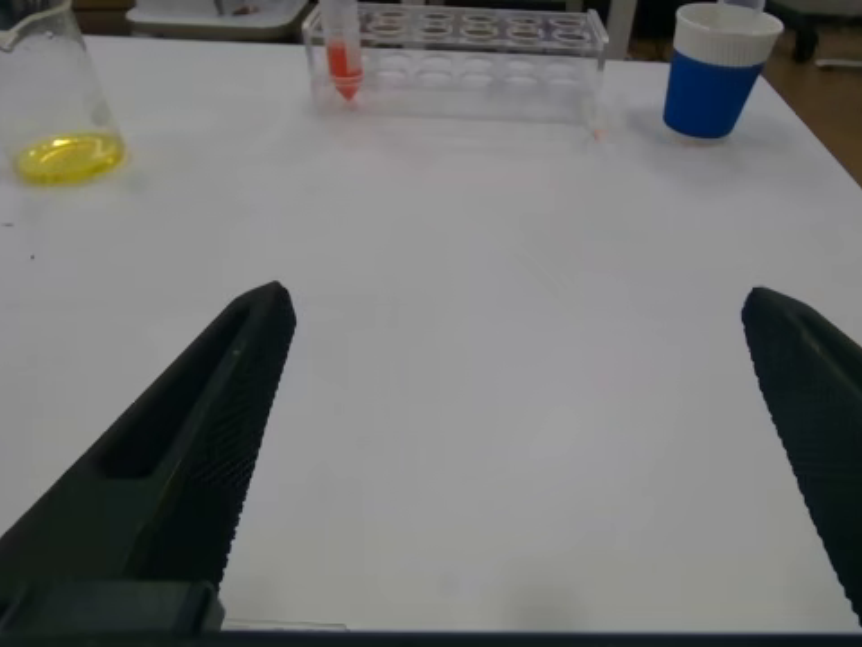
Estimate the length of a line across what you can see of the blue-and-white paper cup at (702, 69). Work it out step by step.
Real size ≈ 6.5 cm
Opposite edges: (672, 65), (757, 77)
Size in pixels = √((757 − 672)² + (77 − 65)²) = 86 px
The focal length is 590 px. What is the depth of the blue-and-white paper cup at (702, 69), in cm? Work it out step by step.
Distance from the camera = focal length × real size / size in pixels = 590 × 6.5 / 86 = 44.6 cm
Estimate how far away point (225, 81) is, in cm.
55.0
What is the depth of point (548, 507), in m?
0.247
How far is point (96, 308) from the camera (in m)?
0.323
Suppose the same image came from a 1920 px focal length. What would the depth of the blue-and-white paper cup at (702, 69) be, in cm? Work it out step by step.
Distance from the camera = focal length × real size / size in pixels = 1920 × 6.5 / 86 = 145.1 cm
